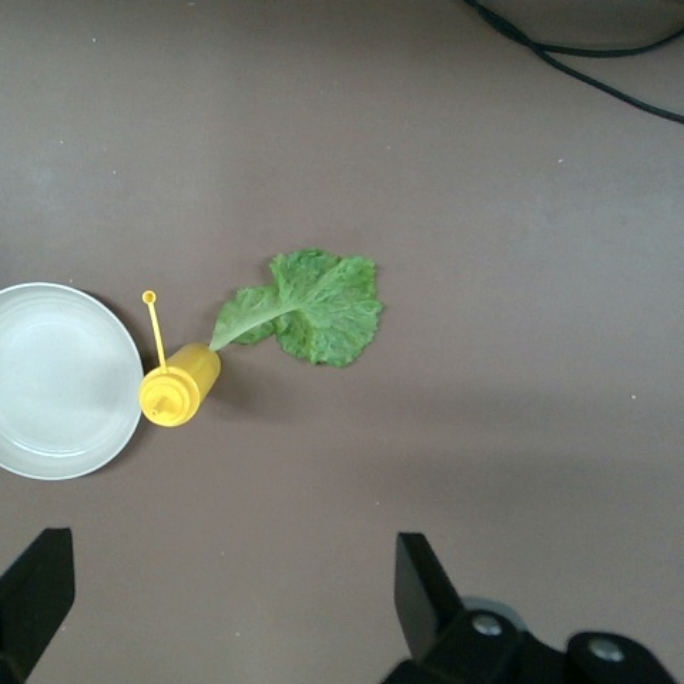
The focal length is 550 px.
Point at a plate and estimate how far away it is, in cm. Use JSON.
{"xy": [42, 362], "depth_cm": 55.8}
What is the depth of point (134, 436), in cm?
57.5
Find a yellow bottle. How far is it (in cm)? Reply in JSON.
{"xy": [175, 388], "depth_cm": 41.3}
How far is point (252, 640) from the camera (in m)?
0.606
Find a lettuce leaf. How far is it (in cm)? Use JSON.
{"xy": [321, 307], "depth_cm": 53.4}
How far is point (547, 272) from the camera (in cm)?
54.5
